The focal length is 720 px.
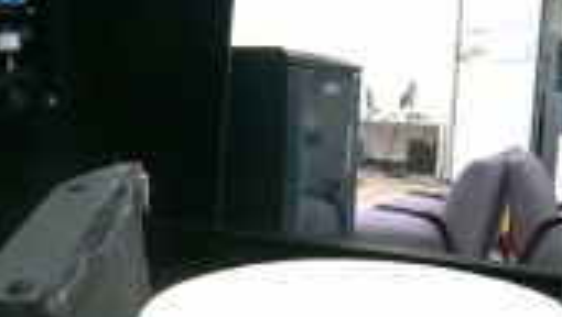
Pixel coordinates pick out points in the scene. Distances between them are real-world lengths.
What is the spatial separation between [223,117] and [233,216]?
28.8cm

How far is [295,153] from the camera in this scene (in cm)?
155.5

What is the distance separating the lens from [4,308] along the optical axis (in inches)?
2.69

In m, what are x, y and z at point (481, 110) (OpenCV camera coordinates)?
(1.323, -0.315, 4.726)

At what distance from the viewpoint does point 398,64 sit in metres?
4.952

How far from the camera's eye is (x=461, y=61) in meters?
4.757

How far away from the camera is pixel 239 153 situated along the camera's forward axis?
153.4 centimetres

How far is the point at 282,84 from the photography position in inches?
59.15

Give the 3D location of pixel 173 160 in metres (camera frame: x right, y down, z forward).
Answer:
(-0.202, 0.004, 1.366)

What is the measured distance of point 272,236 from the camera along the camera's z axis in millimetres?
1302

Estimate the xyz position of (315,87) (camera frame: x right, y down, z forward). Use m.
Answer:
(0.080, -0.161, 1.649)

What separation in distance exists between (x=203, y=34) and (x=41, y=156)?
382mm

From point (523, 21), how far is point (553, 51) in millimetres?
327

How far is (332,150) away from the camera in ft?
5.906

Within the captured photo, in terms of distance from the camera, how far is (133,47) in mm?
1358
